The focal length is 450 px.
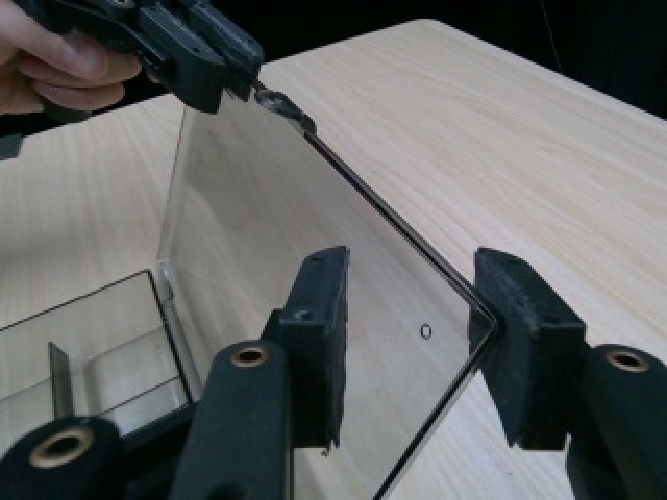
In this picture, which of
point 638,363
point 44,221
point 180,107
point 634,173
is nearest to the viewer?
point 638,363

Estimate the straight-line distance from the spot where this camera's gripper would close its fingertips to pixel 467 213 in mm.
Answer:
225

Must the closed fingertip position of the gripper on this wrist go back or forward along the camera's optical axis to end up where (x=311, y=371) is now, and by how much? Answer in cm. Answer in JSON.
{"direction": "back", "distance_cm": 4.2}

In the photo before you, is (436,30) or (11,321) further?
(436,30)

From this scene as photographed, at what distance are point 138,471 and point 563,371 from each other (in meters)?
0.06

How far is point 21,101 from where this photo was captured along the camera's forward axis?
25.5 centimetres

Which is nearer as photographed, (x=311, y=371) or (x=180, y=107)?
(x=311, y=371)

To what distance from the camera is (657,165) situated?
333mm

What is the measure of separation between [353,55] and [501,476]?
1.579 feet

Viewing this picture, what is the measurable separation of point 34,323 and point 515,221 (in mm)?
292

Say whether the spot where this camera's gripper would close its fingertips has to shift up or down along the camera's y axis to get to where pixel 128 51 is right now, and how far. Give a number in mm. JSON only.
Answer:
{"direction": "up", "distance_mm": 93}

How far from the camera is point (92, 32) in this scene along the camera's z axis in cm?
18.2

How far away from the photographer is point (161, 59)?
177 millimetres

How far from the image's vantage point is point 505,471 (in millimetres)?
198

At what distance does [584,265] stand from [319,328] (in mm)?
260

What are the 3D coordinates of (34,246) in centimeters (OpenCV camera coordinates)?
(-22.1, -0.2, 35.1)

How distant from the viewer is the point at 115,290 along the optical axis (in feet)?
0.82

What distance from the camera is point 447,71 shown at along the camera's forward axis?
482 millimetres

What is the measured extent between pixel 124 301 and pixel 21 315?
99 mm

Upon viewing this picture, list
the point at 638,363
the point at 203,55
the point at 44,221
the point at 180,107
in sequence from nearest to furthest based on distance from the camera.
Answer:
the point at 638,363 < the point at 203,55 < the point at 44,221 < the point at 180,107

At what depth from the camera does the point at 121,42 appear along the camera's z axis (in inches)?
7.40

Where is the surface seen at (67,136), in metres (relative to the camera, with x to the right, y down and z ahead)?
(-0.263, -0.113, 0.468)

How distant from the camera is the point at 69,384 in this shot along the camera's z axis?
26.1 centimetres

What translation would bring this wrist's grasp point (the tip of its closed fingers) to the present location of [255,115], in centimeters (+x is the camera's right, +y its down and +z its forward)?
(-4.9, -6.2, 7.7)

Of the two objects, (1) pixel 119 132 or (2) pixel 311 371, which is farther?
(1) pixel 119 132

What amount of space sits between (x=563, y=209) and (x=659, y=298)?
8.9 cm

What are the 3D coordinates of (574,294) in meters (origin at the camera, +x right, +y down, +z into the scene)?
(0.143, 0.027, 0.259)
